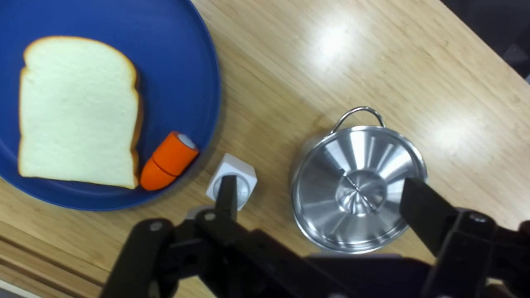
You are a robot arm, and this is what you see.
In this image, the depth of the lid located at (356, 168) is roughly 27.1cm.
In this image, the depth of the bread slice is roughly 27.9cm.
In this image, the depth of the blue plate is roughly 29.1cm.
The lid located at (356, 168) is approximately 12.6cm in width.
